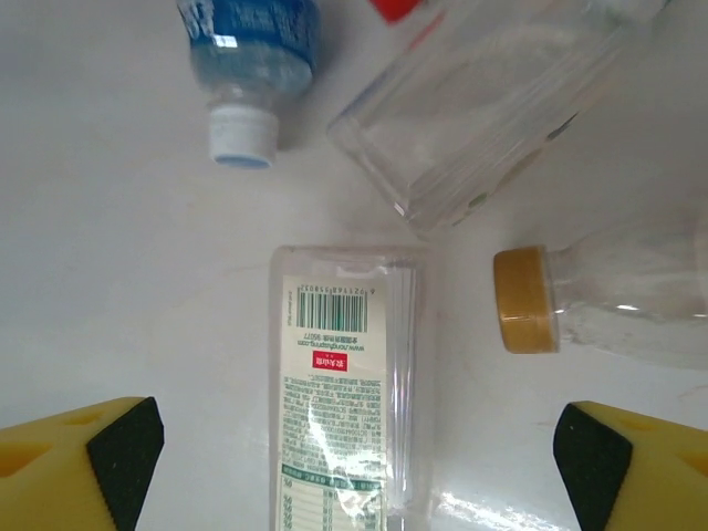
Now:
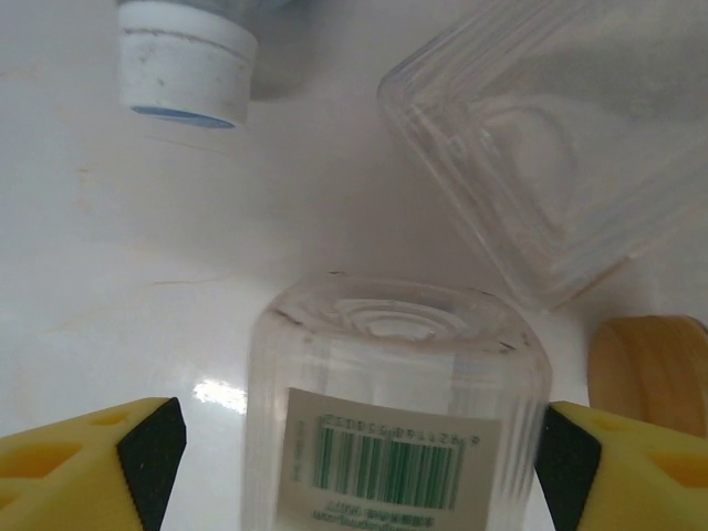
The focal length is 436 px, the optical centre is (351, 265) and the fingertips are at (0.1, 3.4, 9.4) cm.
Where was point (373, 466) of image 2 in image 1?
[324, 310]
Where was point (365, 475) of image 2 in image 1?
[321, 315]
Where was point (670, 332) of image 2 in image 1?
[521, 253]
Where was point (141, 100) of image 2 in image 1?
[218, 153]
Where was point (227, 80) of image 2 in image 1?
[262, 139]
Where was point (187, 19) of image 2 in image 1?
[241, 112]
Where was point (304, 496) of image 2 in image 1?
[294, 333]
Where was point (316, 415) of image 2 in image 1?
[297, 286]
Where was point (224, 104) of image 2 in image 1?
[260, 151]
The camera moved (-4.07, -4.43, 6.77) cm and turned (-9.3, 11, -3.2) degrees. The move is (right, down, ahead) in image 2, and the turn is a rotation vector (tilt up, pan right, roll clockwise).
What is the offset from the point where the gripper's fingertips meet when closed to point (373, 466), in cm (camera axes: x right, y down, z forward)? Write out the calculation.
Match in image 1: (324, 310)
Lens distortion: small
Corrected for the turn = (324, 310) rotated by (9.3, -11, 3.2) degrees = (237, 235)
Parallax in y = 235 - 466 = -231 px
Pixels from centre = 235 - 265 = -30 px
Depth = (focal length × move down - pixels from centre × move ahead) / parallax = (436 × (-4.43) - (-30) × 6.77) / (-231) = (-1931.48 - (-203.1)) / (-231) = -1728.38 / (-231) = 7.5 cm
Right of the camera = (x - centre x) × depth / focal length = (373 - 351) × 7.5 / 436 = 0.4 cm
Down from the camera = (y - centre y) × depth / focal length = (466 - 265) × 7.5 / 436 = 3.5 cm
From the fingertips = (right, down, depth) - fingertips = (0.4, 3.5, 7.5) - (0.1, 3.4, 9.4) = (0.3, 0.1, -1.9) cm
Between the fingers? yes
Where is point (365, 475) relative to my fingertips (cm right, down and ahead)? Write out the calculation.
Match in image 1: (321, 315)
Lens distortion: small
Corrected for the turn = (321, 315) rotated by (9.3, -11, 3.2) degrees = (234, 240)
Parallax in y = 240 - 475 = -235 px
Pixels from centre = 240 - 265 = -25 px
Depth = (focal length × move down - pixels from centre × move ahead) / parallax = (436 × (-4.43) - (-25) × 6.77) / (-235) = (-1931.48 - (-169.25)) / (-235) = -1762.23 / (-235) = 7.5 cm
Right of the camera = (x - centre x) × depth / focal length = (365 - 351) × 7.5 / 436 = 0.2 cm
Down from the camera = (y - centre y) × depth / focal length = (475 - 265) × 7.5 / 436 = 3.6 cm
From the fingertips = (right, down, depth) - fingertips = (0.2, 3.6, 7.5) - (0.1, 3.4, 9.4) = (0.1, 0.2, -1.9) cm
Between the fingers? yes
